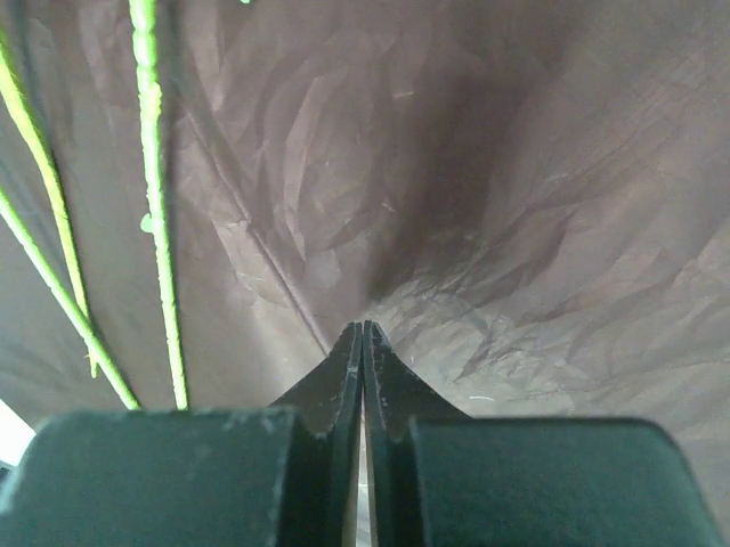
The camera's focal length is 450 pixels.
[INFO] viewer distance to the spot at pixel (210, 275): 179 mm
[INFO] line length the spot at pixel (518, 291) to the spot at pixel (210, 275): 117 mm
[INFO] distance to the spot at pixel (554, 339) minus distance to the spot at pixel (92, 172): -26 mm
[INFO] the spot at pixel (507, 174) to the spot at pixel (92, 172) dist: 153 mm
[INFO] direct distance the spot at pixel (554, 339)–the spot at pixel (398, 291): 53 mm
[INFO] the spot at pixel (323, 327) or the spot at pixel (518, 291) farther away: The spot at pixel (323, 327)
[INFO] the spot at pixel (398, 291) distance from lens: 154 mm
